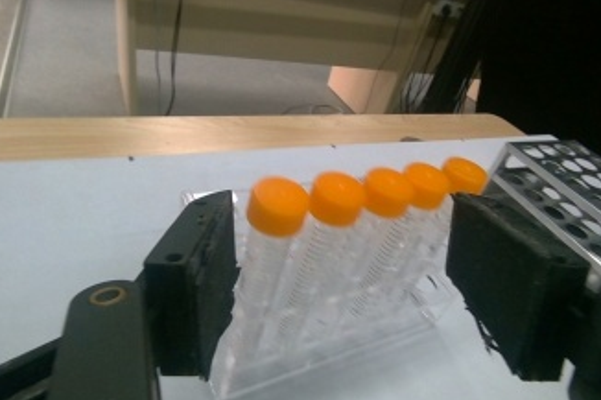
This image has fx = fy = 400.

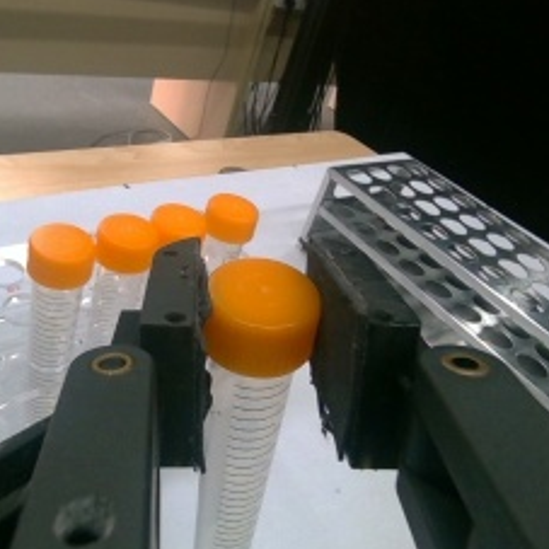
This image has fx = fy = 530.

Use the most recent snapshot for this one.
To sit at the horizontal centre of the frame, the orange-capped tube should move right.
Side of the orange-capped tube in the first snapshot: right.
